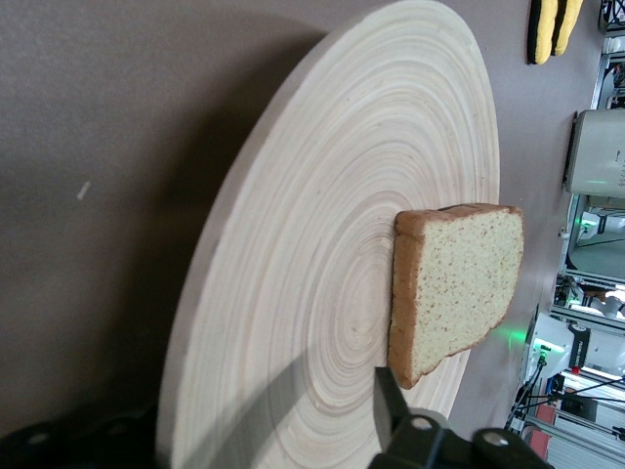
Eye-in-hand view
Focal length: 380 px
For the fingers to line up with the bread located at <459, 253>, the hand should shift 4.2 in to the right.
The fingertips would draw level with the bread located at <459, 253> after a forward move of 3.6 in.
Measured in the wrist cam image, the bread located at <459, 253>'s vertical distance from the end effector's aim line is 1.8 in up.
